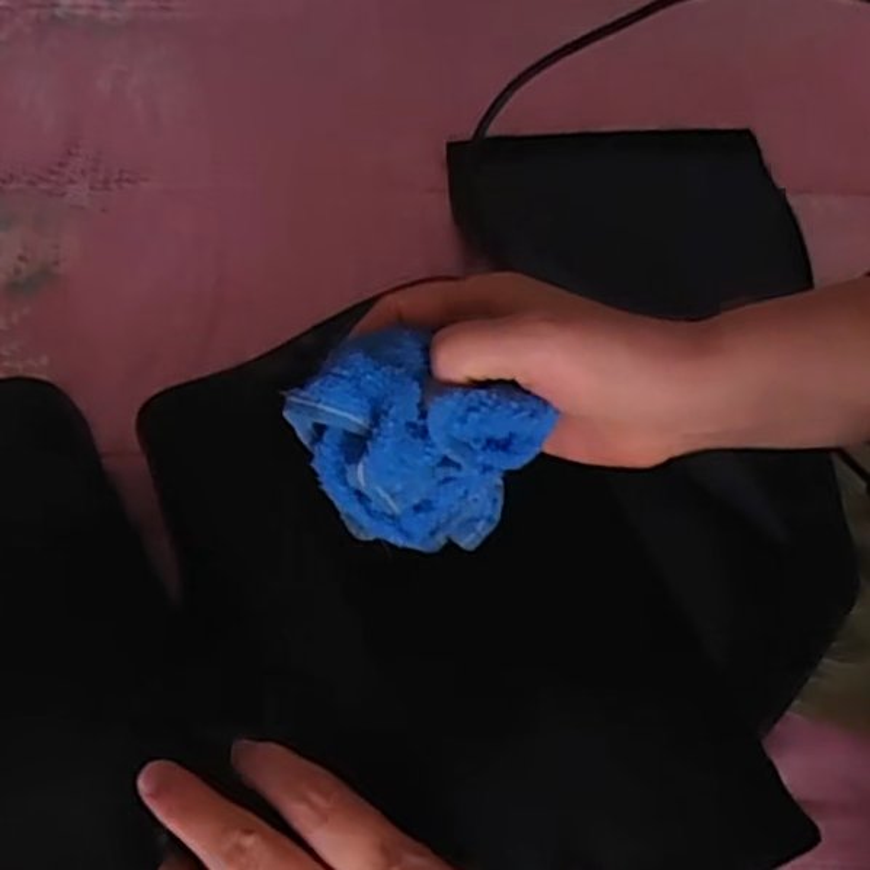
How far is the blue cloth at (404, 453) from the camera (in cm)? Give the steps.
Endpoints: (288, 393), (501, 517)
True size ≈ 9.2 cm
Apparent size = √((501 − 288)² + (517 − 393)²) = 246 px
Focal length ≈ 900 px
Depth = focal length × true size ÷ apparent size = 900 × 9.2 ÷ 246 = 33.7 cm
